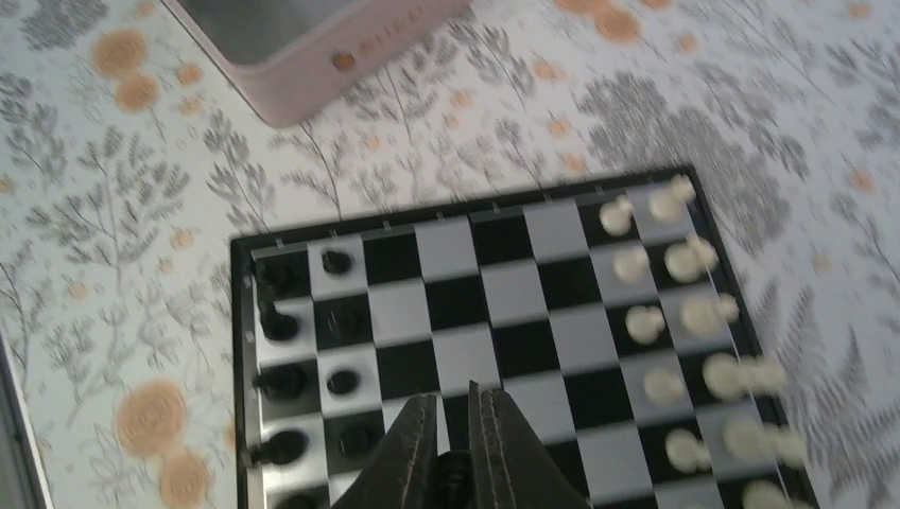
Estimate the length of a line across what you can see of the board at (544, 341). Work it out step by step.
True size ≈ 28.5 cm
Edge pixels: (235, 350), (755, 336)
Size in the image = √((755 − 235)² + (350 − 336)²) = 520 px
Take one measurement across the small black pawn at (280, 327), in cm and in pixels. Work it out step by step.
True size ≈ 2.2 cm
Edge pixels: (260, 313), (293, 336)
Size in the image = √((293 − 260)² + (336 − 313)²) = 40 px
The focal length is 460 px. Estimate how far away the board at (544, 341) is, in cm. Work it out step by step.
Distance = focal length × true size ÷ size in the image = 460 × 28.5 ÷ 520 = 25.2 cm
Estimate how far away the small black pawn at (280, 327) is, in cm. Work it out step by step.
Distance = focal length × true size ÷ size in the image = 460 × 2.2 ÷ 40 = 25.3 cm
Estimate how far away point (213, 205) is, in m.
0.292
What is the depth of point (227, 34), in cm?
32.9
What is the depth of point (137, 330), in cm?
26.9
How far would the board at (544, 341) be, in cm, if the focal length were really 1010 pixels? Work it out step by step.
Distance = focal length × true size ÷ size in the image = 1010 × 28.5 ÷ 520 = 55.4 cm
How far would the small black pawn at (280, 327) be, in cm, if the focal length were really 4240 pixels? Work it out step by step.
Distance = focal length × true size ÷ size in the image = 4240 × 2.2 ÷ 40 = 233.2 cm
